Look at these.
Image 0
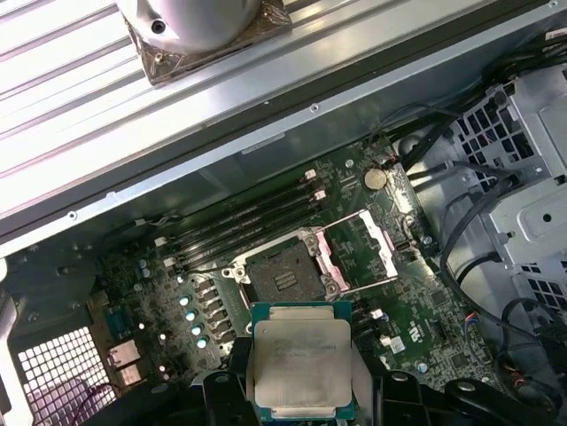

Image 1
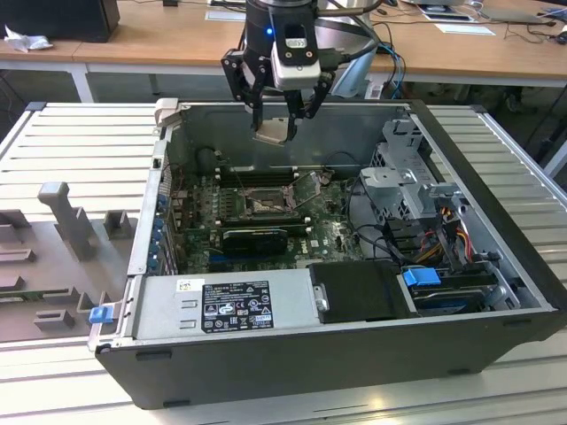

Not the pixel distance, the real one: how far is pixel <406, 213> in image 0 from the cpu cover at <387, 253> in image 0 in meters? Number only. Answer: 0.068
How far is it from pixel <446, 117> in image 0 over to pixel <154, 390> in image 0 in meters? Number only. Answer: 0.334
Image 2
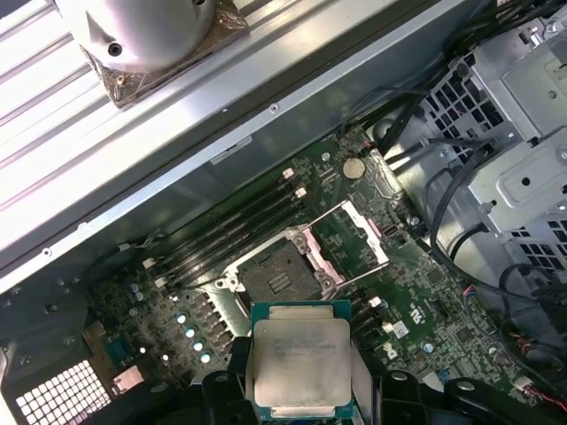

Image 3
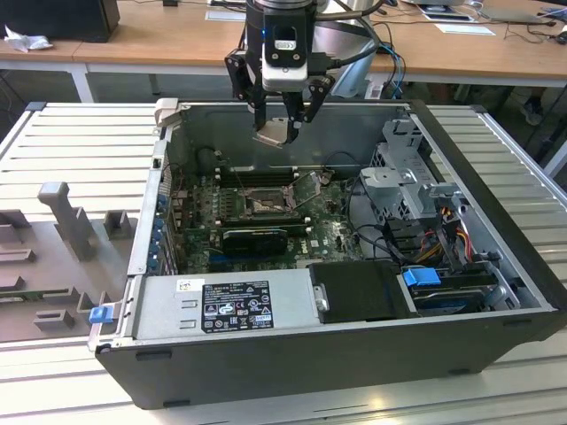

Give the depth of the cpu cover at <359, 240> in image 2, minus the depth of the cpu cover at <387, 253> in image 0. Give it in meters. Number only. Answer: 0.046
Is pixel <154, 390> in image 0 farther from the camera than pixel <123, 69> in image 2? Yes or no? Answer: no
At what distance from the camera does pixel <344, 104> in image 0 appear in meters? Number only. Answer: 0.184
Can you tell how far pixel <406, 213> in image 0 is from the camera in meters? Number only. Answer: 0.326
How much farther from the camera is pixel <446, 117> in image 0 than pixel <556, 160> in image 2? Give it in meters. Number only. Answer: 0.090
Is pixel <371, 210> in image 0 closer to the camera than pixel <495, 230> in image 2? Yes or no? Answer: no
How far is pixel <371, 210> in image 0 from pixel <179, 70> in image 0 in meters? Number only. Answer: 0.238
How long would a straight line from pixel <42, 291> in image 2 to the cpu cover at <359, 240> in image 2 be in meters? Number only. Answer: 0.252
